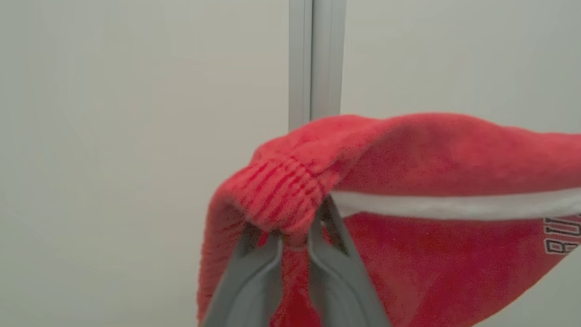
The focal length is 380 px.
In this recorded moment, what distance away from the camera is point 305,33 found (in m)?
0.425

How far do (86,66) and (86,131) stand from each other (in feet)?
0.198

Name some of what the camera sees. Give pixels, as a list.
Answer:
- red garment (428,161)

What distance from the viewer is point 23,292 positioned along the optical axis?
38.3 centimetres

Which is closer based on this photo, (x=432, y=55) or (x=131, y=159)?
(x=131, y=159)

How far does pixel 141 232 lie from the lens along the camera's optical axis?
1.351ft

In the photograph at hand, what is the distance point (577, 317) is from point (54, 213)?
945mm

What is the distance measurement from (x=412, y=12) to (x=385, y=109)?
4.67 inches

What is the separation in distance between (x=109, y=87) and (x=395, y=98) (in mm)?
324

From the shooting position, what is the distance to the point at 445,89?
50.8 cm

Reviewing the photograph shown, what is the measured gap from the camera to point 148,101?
1.261 ft

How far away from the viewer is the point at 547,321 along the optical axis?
720mm

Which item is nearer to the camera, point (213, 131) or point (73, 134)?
point (73, 134)

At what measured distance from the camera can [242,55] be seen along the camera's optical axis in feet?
1.333

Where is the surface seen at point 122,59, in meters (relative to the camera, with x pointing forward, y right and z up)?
(0.368, -0.158, 0.098)

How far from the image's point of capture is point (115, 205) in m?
0.396

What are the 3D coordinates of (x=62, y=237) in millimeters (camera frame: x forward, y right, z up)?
(385, -225, -73)

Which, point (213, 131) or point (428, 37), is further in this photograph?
point (428, 37)
